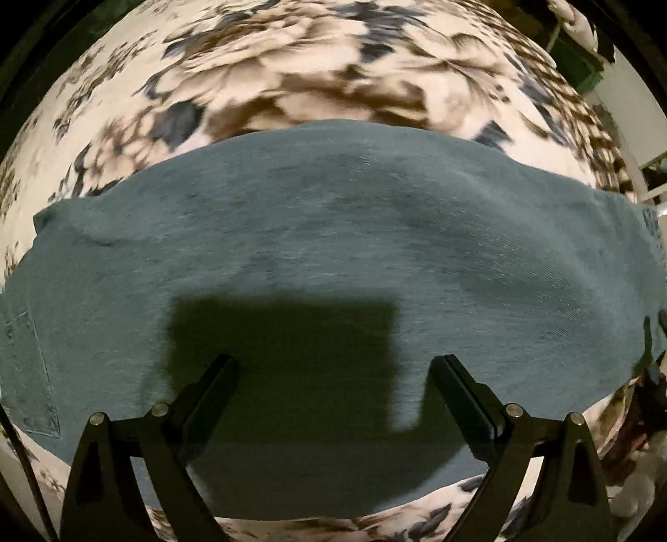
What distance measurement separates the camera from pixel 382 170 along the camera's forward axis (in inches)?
4.30

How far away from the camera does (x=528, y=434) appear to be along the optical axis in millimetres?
49

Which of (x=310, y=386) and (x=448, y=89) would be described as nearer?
(x=310, y=386)

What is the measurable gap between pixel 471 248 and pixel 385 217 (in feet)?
0.145

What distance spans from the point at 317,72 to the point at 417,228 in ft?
0.405

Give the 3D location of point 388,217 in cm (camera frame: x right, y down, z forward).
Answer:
(2.4, -2.9, 11.1)

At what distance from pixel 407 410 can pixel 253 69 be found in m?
0.221

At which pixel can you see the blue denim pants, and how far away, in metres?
(334, 234), 0.110 metres

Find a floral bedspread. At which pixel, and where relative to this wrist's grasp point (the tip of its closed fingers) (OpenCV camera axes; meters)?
[292,71], offset (-0.028, -0.173, -0.007)

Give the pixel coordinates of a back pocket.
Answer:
(29, 375)

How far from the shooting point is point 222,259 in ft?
0.356

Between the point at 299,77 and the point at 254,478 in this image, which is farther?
the point at 299,77

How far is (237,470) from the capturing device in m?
0.097

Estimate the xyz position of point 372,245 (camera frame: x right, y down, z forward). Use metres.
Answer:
(0.016, -0.016, 0.110)

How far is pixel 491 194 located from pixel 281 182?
0.107m

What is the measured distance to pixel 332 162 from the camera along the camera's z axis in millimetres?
110

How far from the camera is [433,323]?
0.106m

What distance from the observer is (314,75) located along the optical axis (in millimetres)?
125

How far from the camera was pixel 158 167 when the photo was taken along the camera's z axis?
11.1cm

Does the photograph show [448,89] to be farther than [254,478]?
Yes
